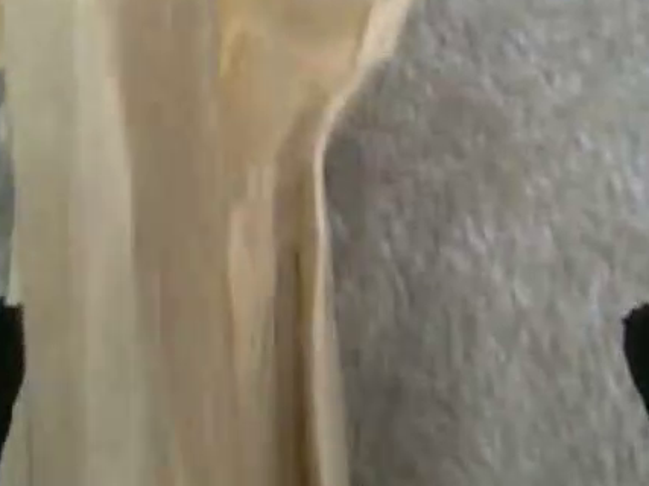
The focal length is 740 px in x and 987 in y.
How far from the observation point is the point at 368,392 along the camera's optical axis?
0.478ft

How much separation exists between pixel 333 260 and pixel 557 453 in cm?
5.5

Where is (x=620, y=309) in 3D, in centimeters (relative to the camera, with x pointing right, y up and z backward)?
(6.4, -1.1, -16.4)

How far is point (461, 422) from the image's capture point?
0.149m

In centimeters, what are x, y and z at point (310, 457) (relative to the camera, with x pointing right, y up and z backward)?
(-0.3, -3.0, -13.4)

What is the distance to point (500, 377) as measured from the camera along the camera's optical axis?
0.503 feet

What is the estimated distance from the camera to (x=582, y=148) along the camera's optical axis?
0.170m

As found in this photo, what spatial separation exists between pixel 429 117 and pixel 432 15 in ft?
0.059

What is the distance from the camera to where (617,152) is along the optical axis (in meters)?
0.173

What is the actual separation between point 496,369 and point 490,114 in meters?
0.042

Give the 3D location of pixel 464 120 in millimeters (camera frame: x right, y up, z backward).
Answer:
(30, 19, -164)

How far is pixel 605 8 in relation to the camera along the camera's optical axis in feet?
0.592

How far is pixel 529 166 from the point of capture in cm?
16.6

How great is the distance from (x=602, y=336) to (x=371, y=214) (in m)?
0.054

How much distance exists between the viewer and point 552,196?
6.53 inches

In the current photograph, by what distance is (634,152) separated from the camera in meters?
0.174
